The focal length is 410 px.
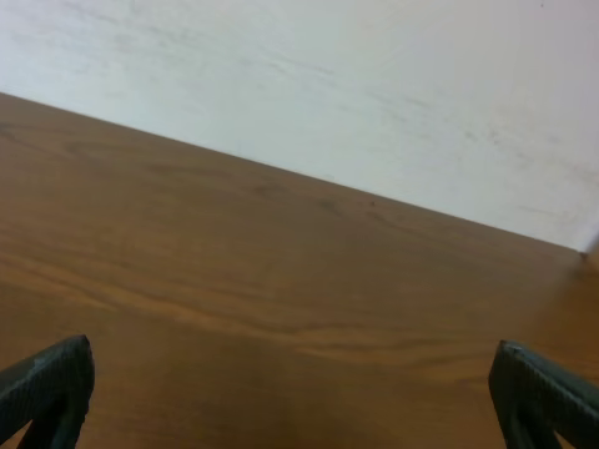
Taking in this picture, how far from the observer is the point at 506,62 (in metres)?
0.550

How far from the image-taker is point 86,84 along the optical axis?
553 mm

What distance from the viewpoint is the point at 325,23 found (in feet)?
1.708

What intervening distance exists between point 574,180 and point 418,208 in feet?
0.803

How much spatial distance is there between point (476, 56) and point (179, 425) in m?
0.556

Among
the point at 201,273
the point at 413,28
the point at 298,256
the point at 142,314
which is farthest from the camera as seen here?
the point at 413,28

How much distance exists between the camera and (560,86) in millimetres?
567

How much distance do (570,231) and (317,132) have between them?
45.8cm

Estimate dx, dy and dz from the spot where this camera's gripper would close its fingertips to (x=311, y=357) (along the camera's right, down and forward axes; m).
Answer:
(0.012, 0.072, 0.229)

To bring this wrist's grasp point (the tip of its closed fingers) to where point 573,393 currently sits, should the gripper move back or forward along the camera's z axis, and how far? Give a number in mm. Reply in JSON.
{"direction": "back", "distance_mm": 24}

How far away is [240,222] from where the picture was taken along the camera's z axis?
459 mm

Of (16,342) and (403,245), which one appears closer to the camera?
(16,342)

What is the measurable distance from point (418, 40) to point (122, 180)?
415 mm

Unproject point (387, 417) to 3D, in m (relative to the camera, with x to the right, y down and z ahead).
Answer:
(0.064, 0.141, 0.298)

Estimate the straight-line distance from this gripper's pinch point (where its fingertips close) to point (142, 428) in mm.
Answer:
190

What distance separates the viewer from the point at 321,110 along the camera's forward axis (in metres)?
0.576

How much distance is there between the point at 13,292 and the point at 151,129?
353mm

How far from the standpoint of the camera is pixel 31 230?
0.347m

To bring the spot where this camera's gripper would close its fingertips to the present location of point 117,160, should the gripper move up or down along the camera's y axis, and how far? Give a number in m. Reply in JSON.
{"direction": "up", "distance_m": 0.114}

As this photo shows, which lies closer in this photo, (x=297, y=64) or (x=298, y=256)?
(x=298, y=256)

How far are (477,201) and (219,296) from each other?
0.476m

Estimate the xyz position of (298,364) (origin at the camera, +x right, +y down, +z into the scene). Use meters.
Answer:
(-0.001, 0.108, 0.313)

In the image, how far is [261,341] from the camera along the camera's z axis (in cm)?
32.2

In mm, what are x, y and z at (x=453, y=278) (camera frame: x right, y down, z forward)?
(187, 66, 495)

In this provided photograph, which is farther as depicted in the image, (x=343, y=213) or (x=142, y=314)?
(x=343, y=213)

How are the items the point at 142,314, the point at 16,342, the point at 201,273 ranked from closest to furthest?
1. the point at 16,342
2. the point at 142,314
3. the point at 201,273

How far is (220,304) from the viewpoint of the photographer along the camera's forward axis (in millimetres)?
342
